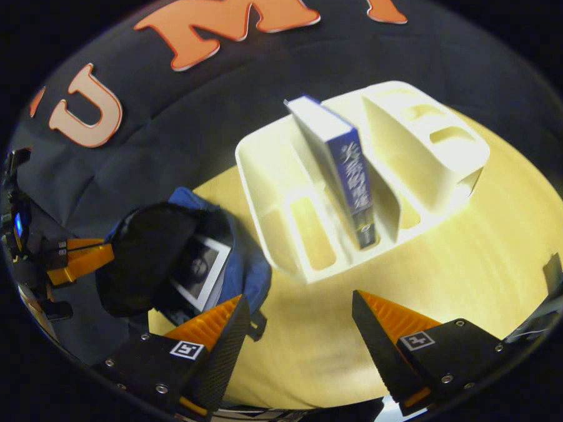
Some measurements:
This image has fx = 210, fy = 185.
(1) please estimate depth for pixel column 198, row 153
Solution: about 54.8 cm
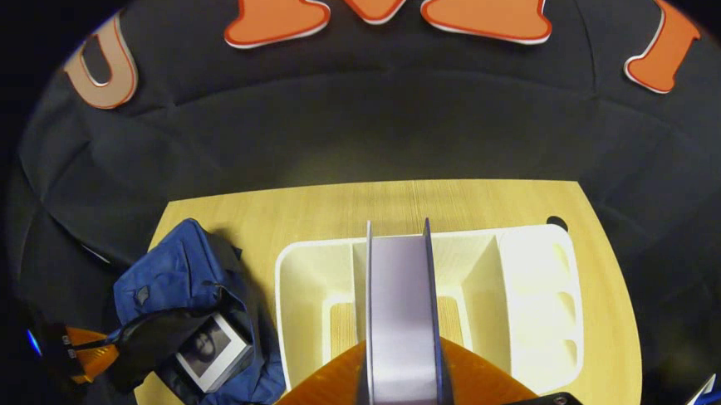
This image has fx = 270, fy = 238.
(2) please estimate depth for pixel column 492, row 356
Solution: about 24.3 cm
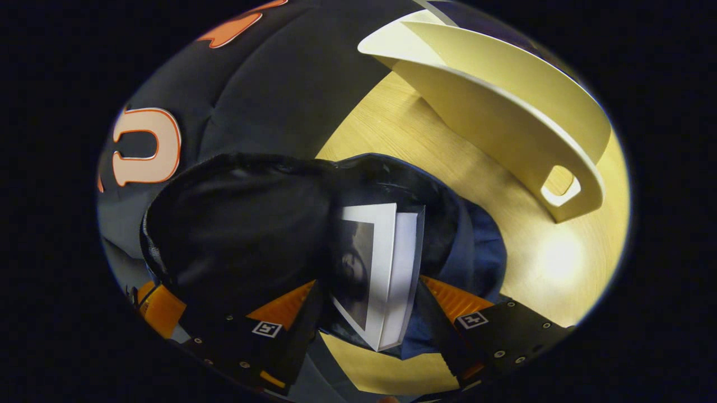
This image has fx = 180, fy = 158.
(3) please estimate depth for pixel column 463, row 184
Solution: about 20.5 cm
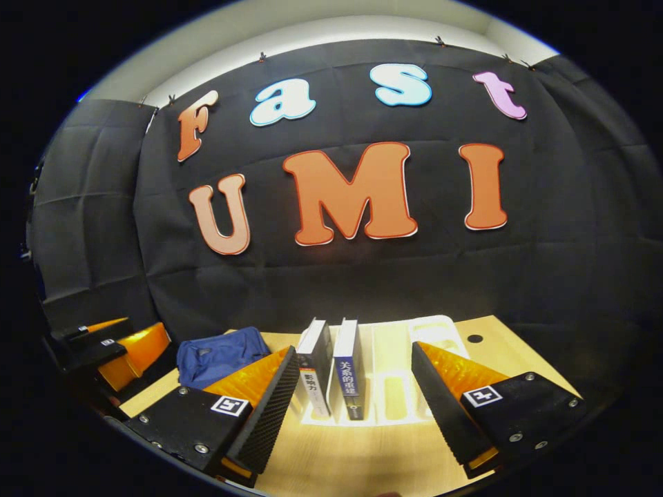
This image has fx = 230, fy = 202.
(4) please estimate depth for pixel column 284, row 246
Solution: about 67.4 cm
